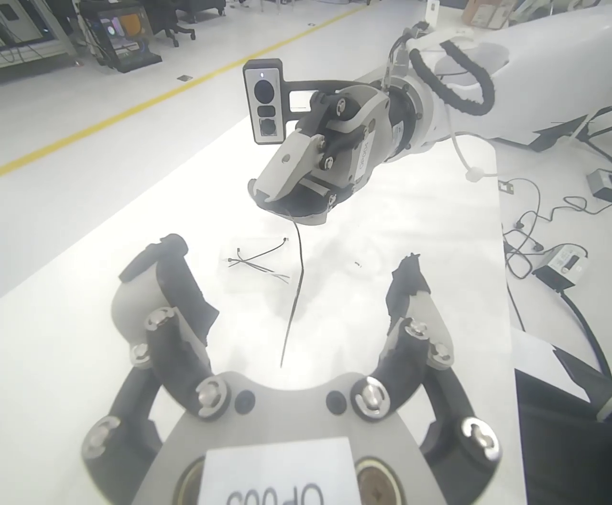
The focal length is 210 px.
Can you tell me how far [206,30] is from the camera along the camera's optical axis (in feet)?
10.00

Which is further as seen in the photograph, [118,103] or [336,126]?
[118,103]

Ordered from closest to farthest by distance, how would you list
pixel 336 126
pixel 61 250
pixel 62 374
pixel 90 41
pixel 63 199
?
pixel 336 126 → pixel 62 374 → pixel 61 250 → pixel 63 199 → pixel 90 41

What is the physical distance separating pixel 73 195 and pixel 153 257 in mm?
1791

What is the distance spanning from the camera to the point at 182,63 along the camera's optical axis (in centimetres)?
239.0

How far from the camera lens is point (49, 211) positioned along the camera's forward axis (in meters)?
1.22

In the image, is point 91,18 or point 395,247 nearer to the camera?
point 395,247

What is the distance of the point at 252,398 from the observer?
6.0cm

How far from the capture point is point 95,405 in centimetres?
21.7

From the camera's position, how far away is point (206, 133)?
5.566 feet

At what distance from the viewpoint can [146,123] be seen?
1735 mm

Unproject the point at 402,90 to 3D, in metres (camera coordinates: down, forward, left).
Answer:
(-0.132, 0.176, -0.090)

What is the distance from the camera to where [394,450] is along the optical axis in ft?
0.17

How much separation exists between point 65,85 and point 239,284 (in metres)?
3.13

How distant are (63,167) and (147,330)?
2083mm

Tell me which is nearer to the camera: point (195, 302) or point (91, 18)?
point (195, 302)

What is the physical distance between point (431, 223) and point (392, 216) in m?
0.07

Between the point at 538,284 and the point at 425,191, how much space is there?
125.1 centimetres

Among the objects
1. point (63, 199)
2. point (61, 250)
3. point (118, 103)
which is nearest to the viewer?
point (61, 250)

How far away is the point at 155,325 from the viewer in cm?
7.5

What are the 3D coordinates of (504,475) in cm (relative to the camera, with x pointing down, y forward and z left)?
(21.4, 20.3, -20.1)

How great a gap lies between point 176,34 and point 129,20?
3.266 ft

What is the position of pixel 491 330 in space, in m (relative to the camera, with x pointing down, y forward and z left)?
(0.104, 0.278, -0.257)
